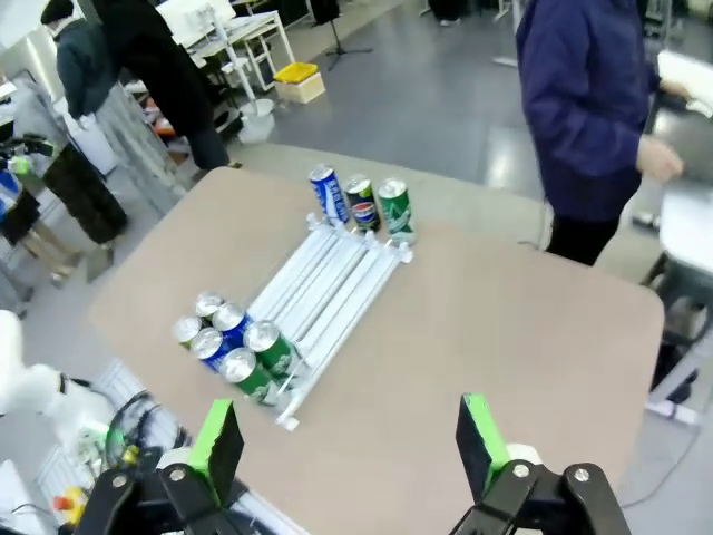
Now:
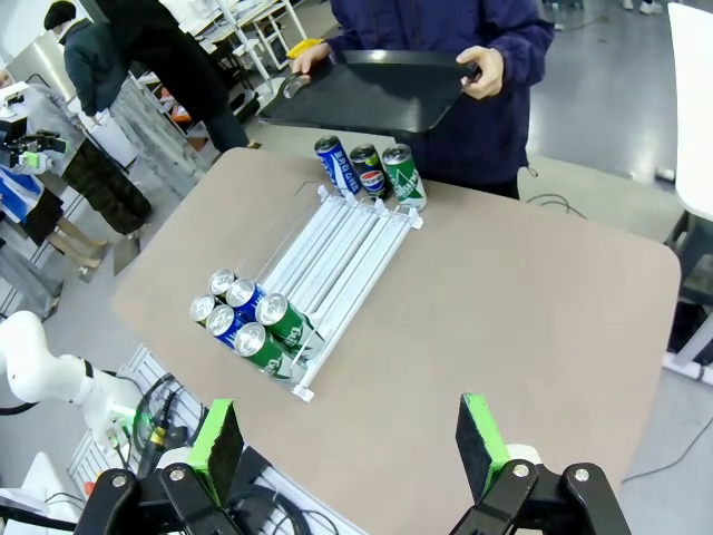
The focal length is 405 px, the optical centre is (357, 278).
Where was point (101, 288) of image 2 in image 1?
[75, 296]
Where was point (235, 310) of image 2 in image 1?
[222, 334]
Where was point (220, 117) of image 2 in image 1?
[203, 134]
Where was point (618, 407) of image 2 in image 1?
[600, 443]
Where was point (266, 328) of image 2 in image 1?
[256, 354]
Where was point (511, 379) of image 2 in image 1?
[497, 414]
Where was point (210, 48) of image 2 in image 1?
[199, 62]
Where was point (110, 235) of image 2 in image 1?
[84, 243]
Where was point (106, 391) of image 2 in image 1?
[79, 405]
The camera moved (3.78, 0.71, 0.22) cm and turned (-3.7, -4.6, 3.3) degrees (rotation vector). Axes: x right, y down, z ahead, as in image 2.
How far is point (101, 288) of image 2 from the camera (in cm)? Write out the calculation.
In image 1: (75, 296)
Lens distortion: too large to triangulate
Depth ≈ 275.6 cm
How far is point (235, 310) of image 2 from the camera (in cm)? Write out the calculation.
In image 1: (222, 334)
Lens distortion: small
With the camera's turn undone = (222, 334) rotated by (3.7, 4.6, -3.3) degrees = (261, 313)
Disparity in x = 261 - 235 = 26 px
Pixels from centre = 261 - 357 = -96 px
Depth = (focal length × move right - pixels from centre × move ahead) / disparity = (405 × 3.78 - (-96) × 0.22) / 26 = (1530.9 - (-21.12)) / 26 = 1552.02 / 26 = 59.7 cm
